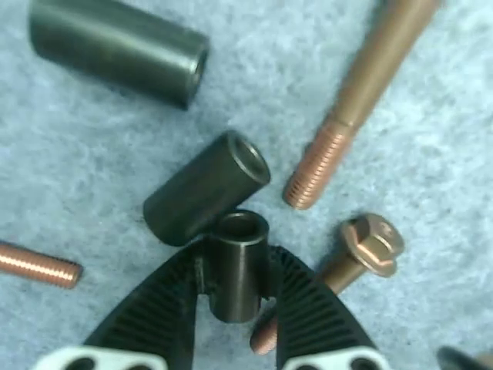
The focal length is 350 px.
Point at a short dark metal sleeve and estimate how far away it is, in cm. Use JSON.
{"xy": [229, 169], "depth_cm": 8.7}
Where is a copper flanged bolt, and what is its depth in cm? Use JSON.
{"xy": [373, 243], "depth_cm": 10.2}
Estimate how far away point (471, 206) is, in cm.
10.8
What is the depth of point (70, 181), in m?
0.107
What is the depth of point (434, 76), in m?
0.088
